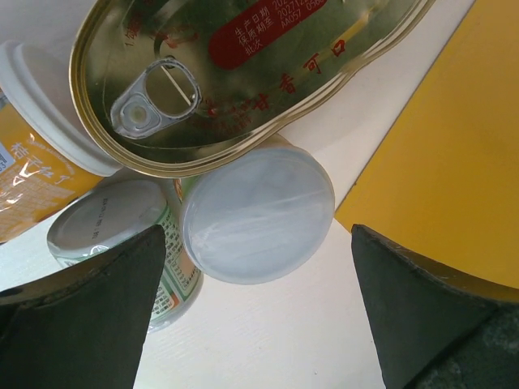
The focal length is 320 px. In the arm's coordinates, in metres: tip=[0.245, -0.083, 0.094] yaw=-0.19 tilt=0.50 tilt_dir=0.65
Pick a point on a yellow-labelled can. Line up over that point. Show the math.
Yellow-labelled can: pixel (32, 162)
Going straight down, the gripper lands at: (257, 234)
Gap right in the image ≈ -0.084 m
Gap up in the image ≈ 0.041 m
Image right, in the arm's axes = (cos(yaw), sin(yaw)) = (cos(-0.19), sin(-0.19)) = (0.982, -0.189)
Image up, in the arm's axes = (-sin(yaw), cos(yaw)) = (0.189, 0.982)
Move = gap right × image right + gap up × image up = -0.084 × (0.982, -0.189) + 0.041 × (0.189, 0.982) = (-0.075, 0.056) m
New position = tip + move = (0.245, -0.083) + (-0.075, 0.056) = (0.170, -0.027) m
Distance to move = √((-0.075)² + 0.056²) = 0.094 m
Lined up before the move (within 0.02 m)? 0.094 ≥ 0.02, so no
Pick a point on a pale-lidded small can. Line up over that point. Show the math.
Pale-lidded small can: pixel (258, 214)
Going straight down, the gripper lands at: (257, 234)
Gap right in the image ≈ 0.001 m
Gap up in the image ≈ 0.010 m
Image right, in the arm's axes = (cos(yaw), sin(yaw)) = (cos(-0.19), sin(-0.19)) = (0.982, -0.189)
Image up, in the arm's axes = (-sin(yaw), cos(yaw)) = (0.189, 0.982)
Move = gap right × image right + gap up × image up = 0.001 × (0.982, -0.189) + 0.010 × (0.189, 0.982) = (0.003, 0.010) m
New position = tip + move = (0.245, -0.083) + (0.003, 0.010) = (0.248, -0.073) m
Distance to move = √(0.003² + 0.010²) = 0.010 m
Lined up before the move (within 0.02 m)? 0.010 < 0.02, so yes
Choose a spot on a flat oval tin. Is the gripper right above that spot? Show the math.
Flat oval tin: pixel (244, 73)
Going straight down, the gripper lands at: (257, 234)
Gap right in the image ≈ -0.003 m
Gap up in the image ≈ 0.072 m
Image right, in the arm's axes = (cos(yaw), sin(yaw)) = (cos(-0.19), sin(-0.19)) = (0.982, -0.189)
Image up, in the arm's axes = (-sin(yaw), cos(yaw)) = (0.189, 0.982)
Move = gap right × image right + gap up × image up = -0.003 × (0.982, -0.189) + 0.072 × (0.189, 0.982) = (0.011, 0.071) m
New position = tip + move = (0.245, -0.083) + (0.011, 0.071) = (0.256, -0.012) m
Distance to move = √(0.011² + 0.071²) = 0.072 m
Lined up (within 0.02 m)? 0.072 ≥ 0.02, so no
